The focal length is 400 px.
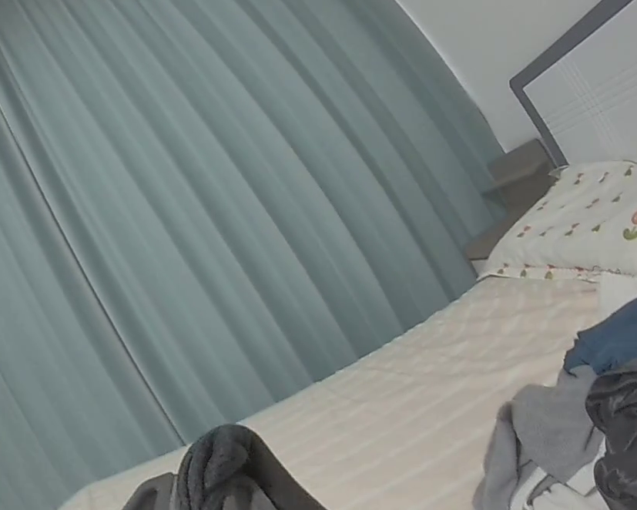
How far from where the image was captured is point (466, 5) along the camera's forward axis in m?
1.236

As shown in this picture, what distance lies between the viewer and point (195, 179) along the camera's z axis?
150.3 centimetres

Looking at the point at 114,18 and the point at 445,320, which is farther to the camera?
the point at 114,18

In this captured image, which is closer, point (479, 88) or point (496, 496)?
point (496, 496)

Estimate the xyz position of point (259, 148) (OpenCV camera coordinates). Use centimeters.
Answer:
(-21.3, -41.3, 152.2)

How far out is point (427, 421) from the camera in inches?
26.99

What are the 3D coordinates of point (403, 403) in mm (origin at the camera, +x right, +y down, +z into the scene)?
(181, 289, 792)

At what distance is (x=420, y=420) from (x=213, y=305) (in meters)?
1.002

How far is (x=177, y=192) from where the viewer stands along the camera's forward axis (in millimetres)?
1497

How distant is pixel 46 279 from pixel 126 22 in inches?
48.00

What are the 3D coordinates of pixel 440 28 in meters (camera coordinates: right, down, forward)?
(0.502, -0.841, 1.448)

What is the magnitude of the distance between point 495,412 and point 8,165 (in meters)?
1.990

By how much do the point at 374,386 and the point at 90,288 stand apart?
1204 mm

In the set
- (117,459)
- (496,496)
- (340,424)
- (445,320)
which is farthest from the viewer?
(117,459)

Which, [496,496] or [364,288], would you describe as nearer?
[496,496]

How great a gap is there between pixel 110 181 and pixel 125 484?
1174 millimetres

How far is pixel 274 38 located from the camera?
1.534 metres

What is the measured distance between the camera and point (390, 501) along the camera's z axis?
52.2cm

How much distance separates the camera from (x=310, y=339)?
152.7cm

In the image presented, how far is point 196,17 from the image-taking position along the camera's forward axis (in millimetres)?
1506

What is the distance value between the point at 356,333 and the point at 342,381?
453 millimetres

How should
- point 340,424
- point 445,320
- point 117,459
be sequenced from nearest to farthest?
point 340,424 → point 445,320 → point 117,459

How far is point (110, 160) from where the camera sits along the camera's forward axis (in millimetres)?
1477
